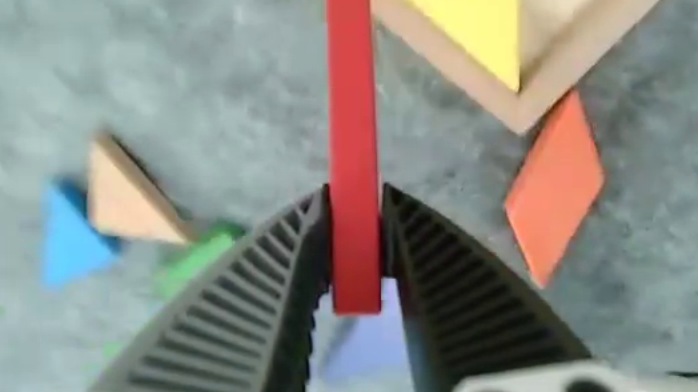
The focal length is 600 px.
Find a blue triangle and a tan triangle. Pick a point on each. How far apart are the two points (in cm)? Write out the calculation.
Blue triangle: at (69, 236), depth ≈ 21.2 cm
Tan triangle: at (129, 196), depth ≈ 20.5 cm
Difference across the image ≈ 2.8 cm
Depth difference = 21.2 - 20.5 = 0.7 cm
Distance = √(difference across the image² + depth difference²) = √(2.8² + 0.7²) = 2.9 cm
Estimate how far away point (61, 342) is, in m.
0.240
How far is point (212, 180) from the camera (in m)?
0.211
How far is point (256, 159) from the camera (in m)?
0.208
